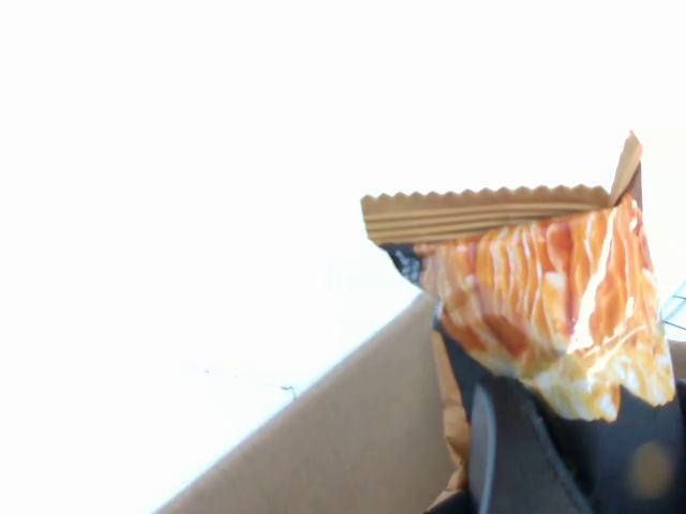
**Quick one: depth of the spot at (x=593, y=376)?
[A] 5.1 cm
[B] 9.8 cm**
B

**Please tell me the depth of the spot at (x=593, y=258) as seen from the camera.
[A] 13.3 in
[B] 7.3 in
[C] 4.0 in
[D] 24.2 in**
C

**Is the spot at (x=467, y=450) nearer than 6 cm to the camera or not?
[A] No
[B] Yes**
A

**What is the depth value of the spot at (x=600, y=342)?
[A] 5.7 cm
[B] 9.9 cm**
B

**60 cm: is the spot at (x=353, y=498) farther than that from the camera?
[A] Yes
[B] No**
B

